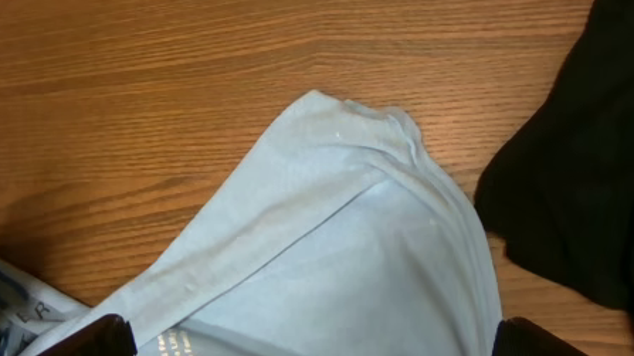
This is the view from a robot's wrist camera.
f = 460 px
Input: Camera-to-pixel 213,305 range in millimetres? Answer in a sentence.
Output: The picture puts pixel 213,305 at a depth of 357 mm.
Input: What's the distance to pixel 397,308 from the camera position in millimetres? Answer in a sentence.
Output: In this image, the depth of pixel 397,308 is roughly 330 mm.
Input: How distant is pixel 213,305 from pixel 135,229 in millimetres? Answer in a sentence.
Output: Measured point to point, pixel 135,229 and pixel 213,305 are 91 mm apart.
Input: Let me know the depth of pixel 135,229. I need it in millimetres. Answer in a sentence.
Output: Pixel 135,229 has a depth from the camera of 376 mm.
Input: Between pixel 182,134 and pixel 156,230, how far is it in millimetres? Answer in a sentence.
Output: distance from pixel 156,230 to pixel 182,134 is roughly 81 mm
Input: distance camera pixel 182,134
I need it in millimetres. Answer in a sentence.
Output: Looking through the camera, pixel 182,134 is about 374 mm away.
